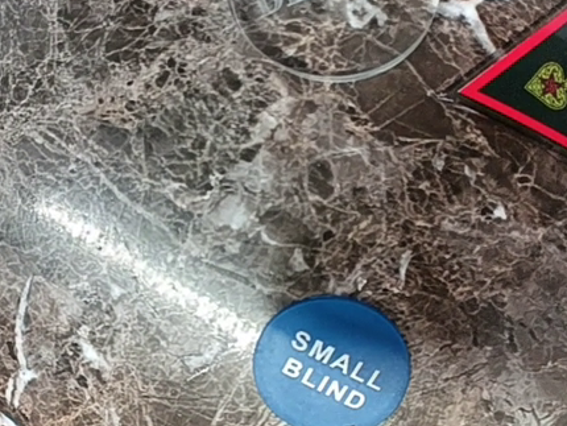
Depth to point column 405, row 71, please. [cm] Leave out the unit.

11.8

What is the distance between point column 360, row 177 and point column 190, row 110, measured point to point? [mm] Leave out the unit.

54

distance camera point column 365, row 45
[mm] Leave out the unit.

116

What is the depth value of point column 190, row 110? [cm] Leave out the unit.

13.3

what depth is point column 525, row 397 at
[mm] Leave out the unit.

122

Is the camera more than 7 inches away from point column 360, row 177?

Nope.

